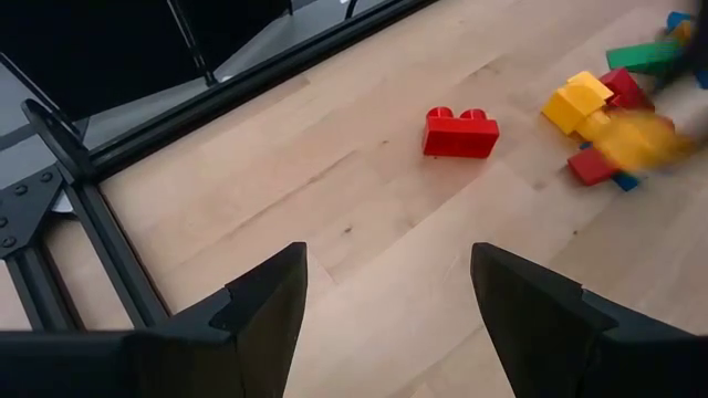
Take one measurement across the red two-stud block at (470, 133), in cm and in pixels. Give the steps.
True size ~ 6.6 cm
Edges: (425, 130), (499, 135)
Size in the image = sqrt((499 - 425)**2 + (135 - 130)**2) = 74 px
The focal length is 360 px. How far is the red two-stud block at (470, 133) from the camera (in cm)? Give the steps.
Depth = focal length * true size / size in the image = 360 * 6.6 / 74 = 32.1 cm
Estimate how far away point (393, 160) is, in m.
0.344
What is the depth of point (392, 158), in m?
0.346
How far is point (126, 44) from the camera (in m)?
1.064
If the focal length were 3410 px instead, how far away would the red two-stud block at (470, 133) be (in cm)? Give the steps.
Depth = focal length * true size / size in the image = 3410 * 6.6 / 74 = 304.1 cm
